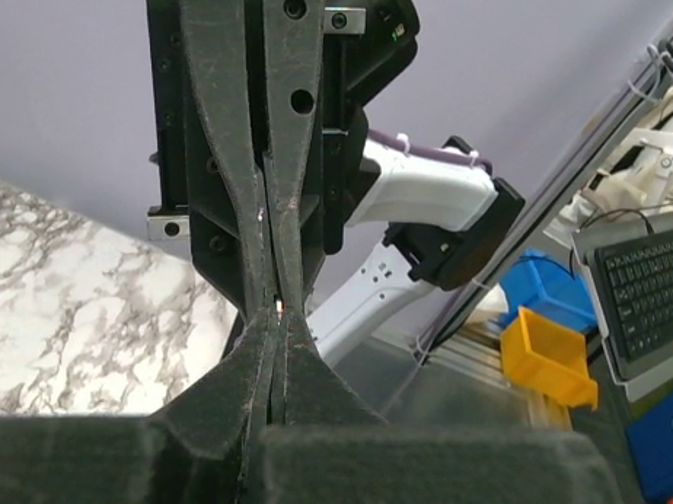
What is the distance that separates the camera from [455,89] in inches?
28.05

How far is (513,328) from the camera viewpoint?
1066mm

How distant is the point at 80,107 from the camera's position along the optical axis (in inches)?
31.51

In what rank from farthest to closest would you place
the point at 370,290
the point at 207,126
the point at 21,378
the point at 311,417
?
the point at 21,378 → the point at 370,290 → the point at 207,126 → the point at 311,417

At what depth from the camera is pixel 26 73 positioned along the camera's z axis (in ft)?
2.554

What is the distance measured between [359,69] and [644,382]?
21.25 inches

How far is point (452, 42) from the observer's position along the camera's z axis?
0.679 metres

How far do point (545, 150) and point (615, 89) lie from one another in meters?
0.105

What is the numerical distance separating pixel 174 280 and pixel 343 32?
2.303 ft

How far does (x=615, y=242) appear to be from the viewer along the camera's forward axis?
2.247 ft

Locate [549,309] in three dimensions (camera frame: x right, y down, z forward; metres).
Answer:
(0.392, 0.106, 1.071)

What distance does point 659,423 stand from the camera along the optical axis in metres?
2.287

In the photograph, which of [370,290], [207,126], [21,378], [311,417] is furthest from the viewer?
[21,378]

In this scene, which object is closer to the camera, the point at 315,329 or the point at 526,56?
the point at 315,329

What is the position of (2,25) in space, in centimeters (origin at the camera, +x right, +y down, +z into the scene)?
(-45.2, -30.6, 74.0)

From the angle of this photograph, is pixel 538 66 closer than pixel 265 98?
No

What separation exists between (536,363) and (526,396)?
66 millimetres

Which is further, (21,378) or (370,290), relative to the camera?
(21,378)

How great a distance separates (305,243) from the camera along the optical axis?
21.5cm

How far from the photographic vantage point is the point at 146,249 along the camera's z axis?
878mm

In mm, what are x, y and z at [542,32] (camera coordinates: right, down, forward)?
(234, -250, 659)

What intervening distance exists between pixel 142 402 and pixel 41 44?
1.638 feet

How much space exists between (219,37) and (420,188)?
0.874 feet
